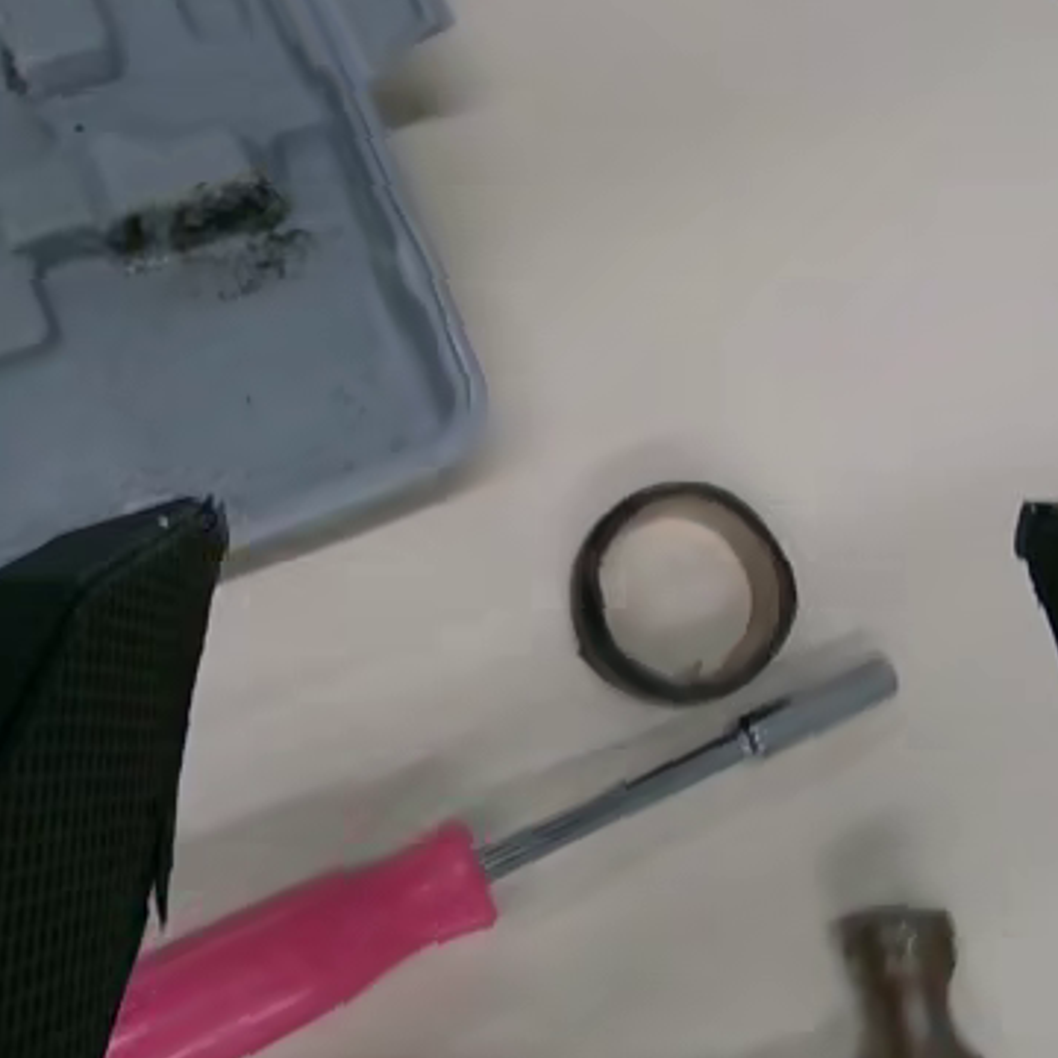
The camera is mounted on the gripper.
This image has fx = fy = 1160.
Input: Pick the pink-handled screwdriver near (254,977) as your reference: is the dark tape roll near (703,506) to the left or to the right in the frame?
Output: Right
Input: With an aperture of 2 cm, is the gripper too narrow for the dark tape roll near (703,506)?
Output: Yes
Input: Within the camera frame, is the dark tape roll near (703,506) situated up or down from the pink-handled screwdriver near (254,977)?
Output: Up
